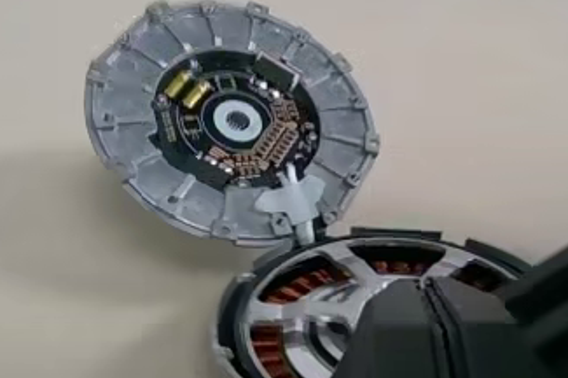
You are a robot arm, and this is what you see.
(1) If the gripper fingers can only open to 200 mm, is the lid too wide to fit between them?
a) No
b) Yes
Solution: a) No
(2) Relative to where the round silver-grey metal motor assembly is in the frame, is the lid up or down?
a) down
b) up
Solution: b) up
